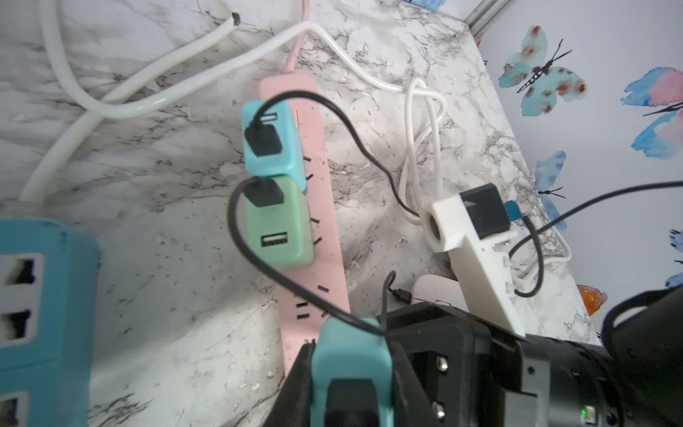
Which is the far one, the spot at pixel column 324, row 389 or the spot at pixel column 375, row 286? Reply in plain English.
Checking the spot at pixel column 324, row 389 against the spot at pixel column 375, row 286, the farther from the camera turns out to be the spot at pixel column 375, row 286.
Give me the range from the camera to the spot at pixel column 604, row 256. Reply in plain English.
The z-distance from the camera to the spot at pixel column 604, row 256 is 42.9 cm.
Find the distance between the spot at pixel column 437, row 233 and the camera. Reply in plain English.
The spot at pixel column 437, row 233 is at a depth of 14.7 cm.
I'd like the distance from the camera to the spot at pixel column 455, row 57. Reply in plain English.
The z-distance from the camera to the spot at pixel column 455, row 57 is 40.1 cm.
How far do you reckon the spot at pixel column 604, row 256 is from the spot at pixel column 437, row 233? Reply in plain English.
A string stretched from the spot at pixel column 604, row 256 to the spot at pixel column 437, row 233 would measure 50.1 cm.
How much distance separates the camera from the spot at pixel column 583, row 296? Reply in plain English.
The distance between the lens and the spot at pixel column 583, row 296 is 46.7 cm.
Measure the straight-line distance from the spot at pixel column 324, row 389 to the spot at pixel column 403, row 122. Reply in plain English.
The spot at pixel column 324, row 389 and the spot at pixel column 403, row 122 are 27.9 cm apart.
